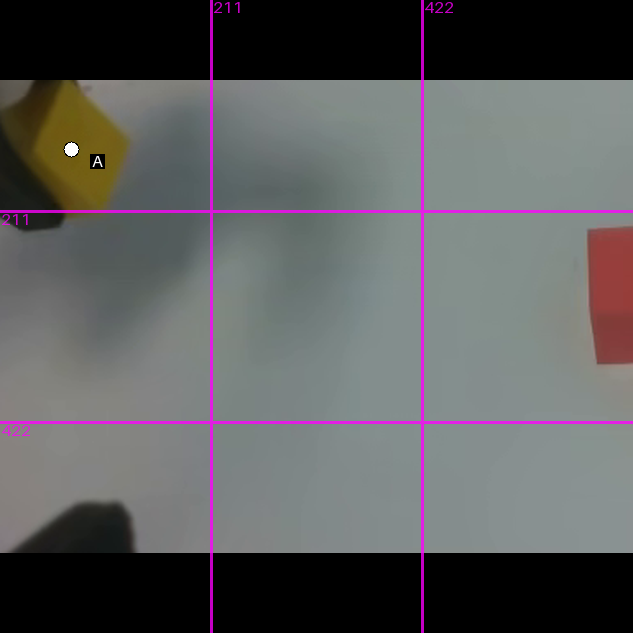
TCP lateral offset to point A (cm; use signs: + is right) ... -13
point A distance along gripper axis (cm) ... 22
